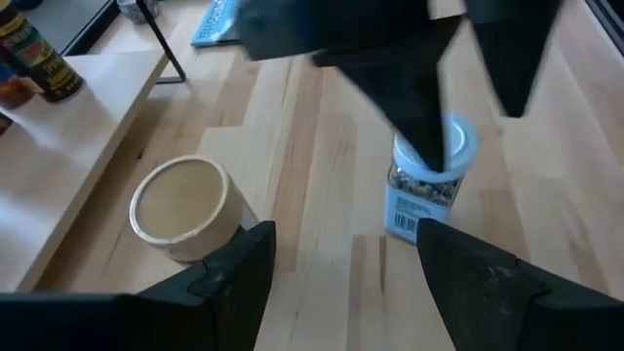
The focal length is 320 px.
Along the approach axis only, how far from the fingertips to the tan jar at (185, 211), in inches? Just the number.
2.7

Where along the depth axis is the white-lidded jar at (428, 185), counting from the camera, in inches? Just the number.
7.1

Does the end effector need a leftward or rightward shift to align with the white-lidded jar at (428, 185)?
right

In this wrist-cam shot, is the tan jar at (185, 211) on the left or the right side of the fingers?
left

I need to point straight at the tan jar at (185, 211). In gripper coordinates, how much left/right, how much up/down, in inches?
3.4 left, 1.0 down

